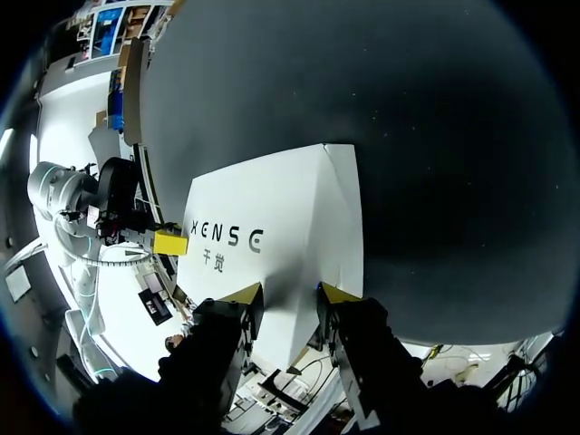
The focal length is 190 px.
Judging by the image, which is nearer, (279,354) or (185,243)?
(279,354)

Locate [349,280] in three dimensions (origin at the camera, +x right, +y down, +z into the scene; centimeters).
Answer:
(4.3, 4.7, 13.6)

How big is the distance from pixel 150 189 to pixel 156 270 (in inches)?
79.60

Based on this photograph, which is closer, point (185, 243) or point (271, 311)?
point (271, 311)

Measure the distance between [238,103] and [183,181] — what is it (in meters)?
0.235

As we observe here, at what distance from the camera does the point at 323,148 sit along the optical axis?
4.17 inches

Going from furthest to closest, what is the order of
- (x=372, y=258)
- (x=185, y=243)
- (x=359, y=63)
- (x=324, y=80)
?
(x=185, y=243) > (x=372, y=258) > (x=324, y=80) > (x=359, y=63)

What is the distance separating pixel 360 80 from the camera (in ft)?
0.350

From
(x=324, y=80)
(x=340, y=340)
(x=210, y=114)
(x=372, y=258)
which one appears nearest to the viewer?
(x=340, y=340)

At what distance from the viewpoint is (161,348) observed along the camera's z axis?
210.0 cm

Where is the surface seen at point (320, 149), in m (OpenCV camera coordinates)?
(0.016, -0.041, 0.106)

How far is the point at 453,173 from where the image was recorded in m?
0.091

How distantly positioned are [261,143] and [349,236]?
127mm

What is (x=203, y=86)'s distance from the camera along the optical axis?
214 mm

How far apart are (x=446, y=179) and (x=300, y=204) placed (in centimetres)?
10.1

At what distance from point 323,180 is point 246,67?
0.169 m

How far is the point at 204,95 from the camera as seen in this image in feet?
0.720

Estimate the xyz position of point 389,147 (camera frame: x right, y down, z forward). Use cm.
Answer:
(6.8, -5.0, 11.5)

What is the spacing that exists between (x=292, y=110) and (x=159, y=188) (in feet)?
1.784

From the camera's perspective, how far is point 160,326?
2253mm

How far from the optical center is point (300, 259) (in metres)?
0.107

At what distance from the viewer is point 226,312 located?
0.074 m

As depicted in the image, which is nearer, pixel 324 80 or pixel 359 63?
pixel 359 63
